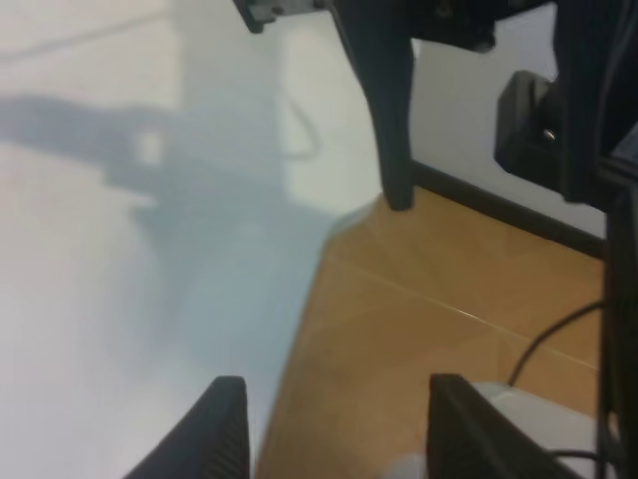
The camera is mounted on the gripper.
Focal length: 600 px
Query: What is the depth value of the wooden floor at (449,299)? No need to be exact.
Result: About 155 centimetres from the camera.
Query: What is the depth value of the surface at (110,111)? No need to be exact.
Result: About 35 centimetres from the camera.
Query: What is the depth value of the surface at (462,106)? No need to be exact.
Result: About 155 centimetres from the camera.
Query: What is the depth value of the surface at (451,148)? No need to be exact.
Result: About 169 centimetres from the camera.
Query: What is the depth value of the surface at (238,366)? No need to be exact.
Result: About 29 centimetres from the camera.
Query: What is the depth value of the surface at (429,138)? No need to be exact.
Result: About 167 centimetres from the camera.
